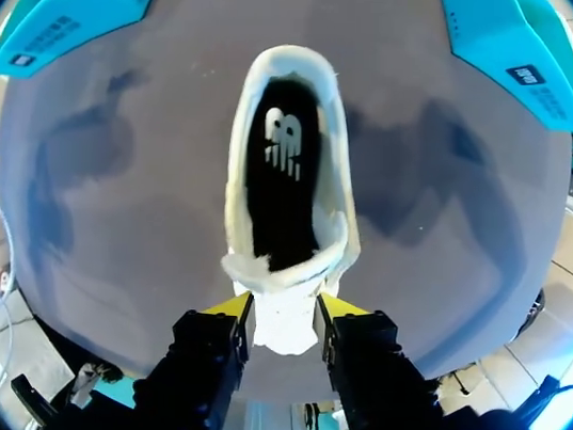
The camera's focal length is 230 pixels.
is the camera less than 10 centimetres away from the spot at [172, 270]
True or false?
false
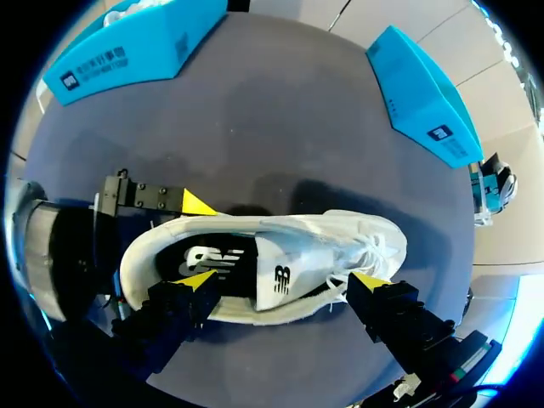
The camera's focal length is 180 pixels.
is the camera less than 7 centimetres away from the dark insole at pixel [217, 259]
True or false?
false
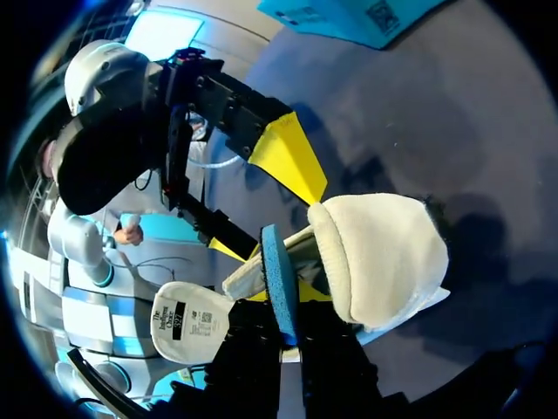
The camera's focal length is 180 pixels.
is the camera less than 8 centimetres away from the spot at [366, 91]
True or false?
false
